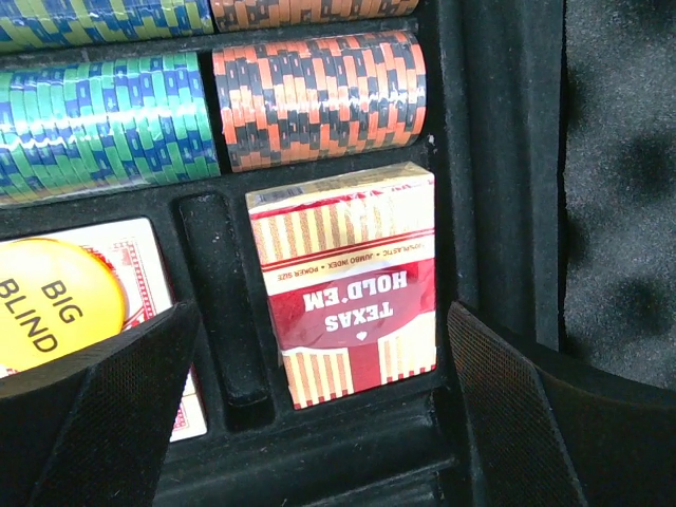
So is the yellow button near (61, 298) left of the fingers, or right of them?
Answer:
left
